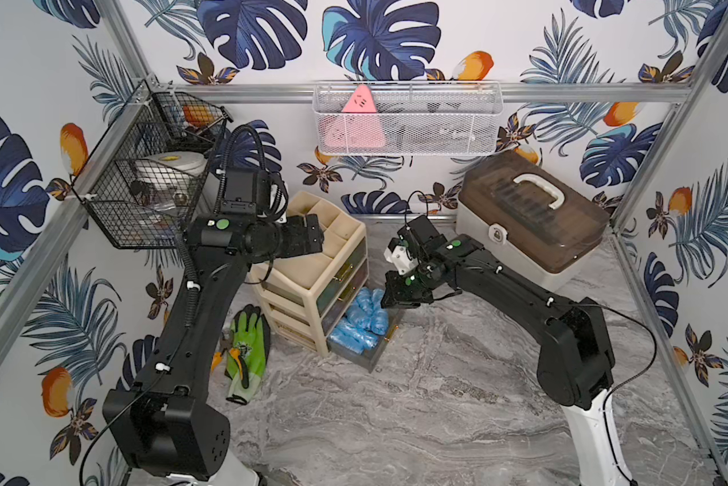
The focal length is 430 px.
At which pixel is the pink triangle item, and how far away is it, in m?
(358, 125), 0.958 m
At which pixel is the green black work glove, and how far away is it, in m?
(250, 327), 0.990 m
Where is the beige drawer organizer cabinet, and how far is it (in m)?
(301, 294), 0.780 m
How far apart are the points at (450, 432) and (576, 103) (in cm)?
79.7
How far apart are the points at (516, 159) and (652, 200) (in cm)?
37.7
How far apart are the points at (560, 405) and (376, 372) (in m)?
0.44
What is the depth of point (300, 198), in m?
0.89
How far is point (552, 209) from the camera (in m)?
0.97
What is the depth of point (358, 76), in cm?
94.9
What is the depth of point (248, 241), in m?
0.55
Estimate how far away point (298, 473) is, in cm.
81.8
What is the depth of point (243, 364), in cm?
93.5
